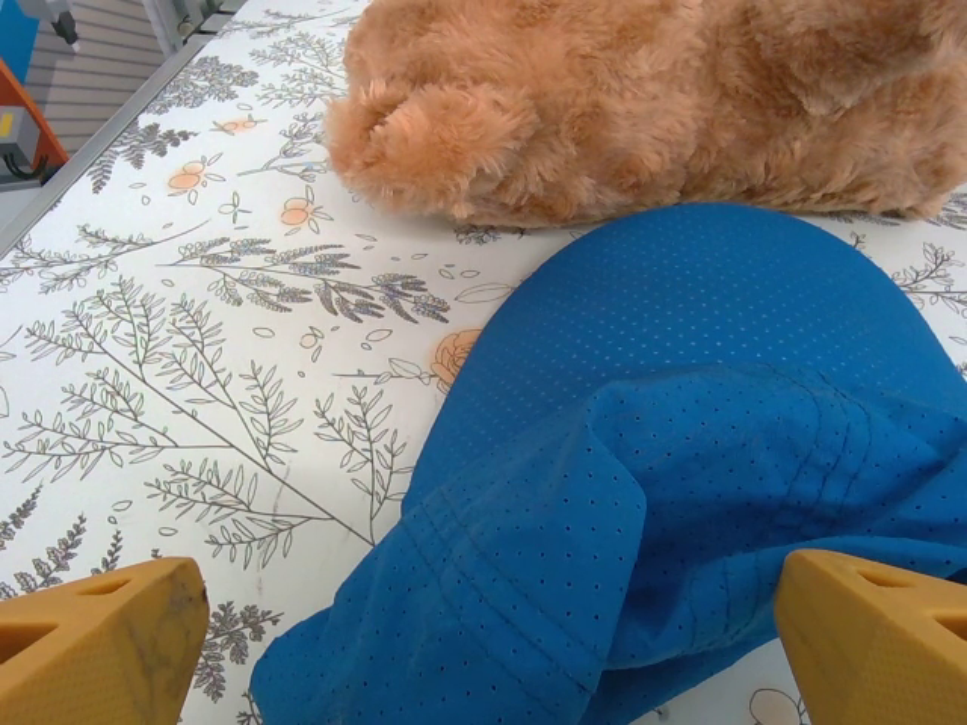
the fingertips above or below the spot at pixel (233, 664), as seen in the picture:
above
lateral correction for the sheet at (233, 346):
86 millimeters left
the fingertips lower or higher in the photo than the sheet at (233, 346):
lower
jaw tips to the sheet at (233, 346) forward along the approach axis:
115 millimeters
